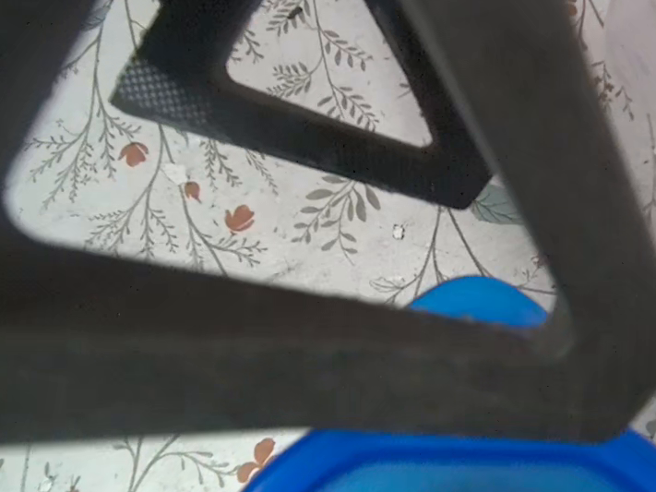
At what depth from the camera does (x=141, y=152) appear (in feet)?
0.99

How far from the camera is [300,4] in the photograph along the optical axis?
12.67 inches

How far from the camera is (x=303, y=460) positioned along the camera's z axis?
0.283 ft

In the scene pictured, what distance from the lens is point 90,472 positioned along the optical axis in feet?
0.82

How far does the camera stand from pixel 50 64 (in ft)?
0.15

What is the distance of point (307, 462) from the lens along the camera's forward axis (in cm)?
8.6

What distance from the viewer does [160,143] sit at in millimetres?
303
